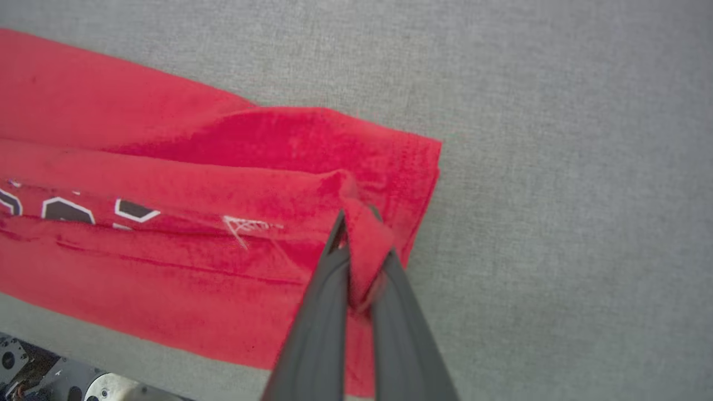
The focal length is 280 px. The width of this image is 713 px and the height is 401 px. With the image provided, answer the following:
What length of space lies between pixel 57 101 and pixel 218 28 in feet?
0.353

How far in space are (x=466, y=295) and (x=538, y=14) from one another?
0.169 m

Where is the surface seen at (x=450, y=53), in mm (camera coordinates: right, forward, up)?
(54, 154, 82)

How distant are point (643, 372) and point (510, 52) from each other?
194 millimetres

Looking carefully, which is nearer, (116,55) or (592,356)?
(592,356)

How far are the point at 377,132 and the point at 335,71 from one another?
0.155 feet

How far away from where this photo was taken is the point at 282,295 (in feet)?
0.464

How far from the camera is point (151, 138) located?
14.8 centimetres

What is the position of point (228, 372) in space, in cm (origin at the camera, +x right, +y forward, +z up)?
(-7.2, 15.3, -10.0)

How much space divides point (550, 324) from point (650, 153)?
0.111 meters

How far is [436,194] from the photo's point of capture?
148 millimetres

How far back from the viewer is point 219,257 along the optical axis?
14.4cm

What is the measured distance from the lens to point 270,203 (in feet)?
0.441

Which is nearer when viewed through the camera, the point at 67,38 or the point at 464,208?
the point at 464,208

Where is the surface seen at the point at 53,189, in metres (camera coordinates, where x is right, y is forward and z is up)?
(-0.175, 0.150, 0.004)

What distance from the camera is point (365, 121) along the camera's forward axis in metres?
0.147

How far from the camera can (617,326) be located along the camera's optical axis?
14.0 centimetres

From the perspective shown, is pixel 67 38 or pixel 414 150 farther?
pixel 67 38

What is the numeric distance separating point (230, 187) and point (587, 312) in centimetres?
19.9

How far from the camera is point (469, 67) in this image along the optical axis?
0.153 meters

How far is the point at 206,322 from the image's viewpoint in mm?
143
